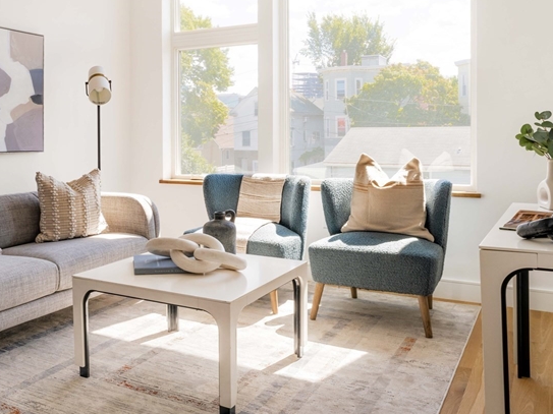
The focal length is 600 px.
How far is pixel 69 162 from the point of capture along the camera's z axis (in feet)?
14.6

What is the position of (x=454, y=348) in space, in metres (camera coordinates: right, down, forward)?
(0.88, 0.71, 3.29)

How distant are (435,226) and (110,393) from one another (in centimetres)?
216

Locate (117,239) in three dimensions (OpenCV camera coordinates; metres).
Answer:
(-1.00, 0.21, 3.75)

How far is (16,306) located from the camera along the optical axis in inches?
115

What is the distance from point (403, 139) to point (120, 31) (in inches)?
98.6

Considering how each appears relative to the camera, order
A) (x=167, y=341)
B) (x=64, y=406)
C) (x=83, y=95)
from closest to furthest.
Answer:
(x=64, y=406), (x=167, y=341), (x=83, y=95)

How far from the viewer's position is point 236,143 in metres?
4.92

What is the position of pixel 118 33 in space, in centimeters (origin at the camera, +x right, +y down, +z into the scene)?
(-134, -149, 495)

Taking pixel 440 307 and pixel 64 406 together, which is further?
pixel 440 307

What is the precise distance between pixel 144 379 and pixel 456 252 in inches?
95.7

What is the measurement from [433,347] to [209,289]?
54.0 inches

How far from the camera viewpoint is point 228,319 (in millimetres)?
2329

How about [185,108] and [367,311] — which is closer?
[367,311]

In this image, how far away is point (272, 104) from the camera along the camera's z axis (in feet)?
15.4

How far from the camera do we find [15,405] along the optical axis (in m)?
2.36

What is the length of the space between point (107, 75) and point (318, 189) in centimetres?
198

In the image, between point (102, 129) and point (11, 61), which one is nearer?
point (11, 61)

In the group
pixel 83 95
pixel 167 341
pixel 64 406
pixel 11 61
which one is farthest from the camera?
pixel 83 95

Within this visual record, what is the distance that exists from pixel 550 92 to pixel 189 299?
2762 millimetres

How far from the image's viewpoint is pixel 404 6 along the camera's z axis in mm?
4350

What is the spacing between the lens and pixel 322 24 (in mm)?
4589

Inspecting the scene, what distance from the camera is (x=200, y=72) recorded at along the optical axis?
504cm
